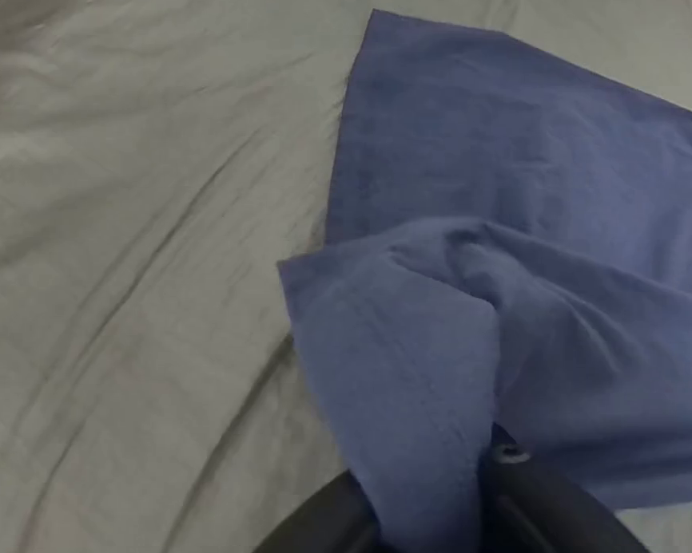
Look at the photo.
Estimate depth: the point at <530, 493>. Depth: 7.0 centimetres.
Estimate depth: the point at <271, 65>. Depth: 27.4 centimetres.
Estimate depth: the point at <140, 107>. Depth: 24.5 centimetres.
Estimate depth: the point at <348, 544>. Depth: 6.6 centimetres.
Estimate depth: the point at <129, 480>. Depth: 15.6 centimetres.
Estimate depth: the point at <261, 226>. Depth: 21.7 centimetres.
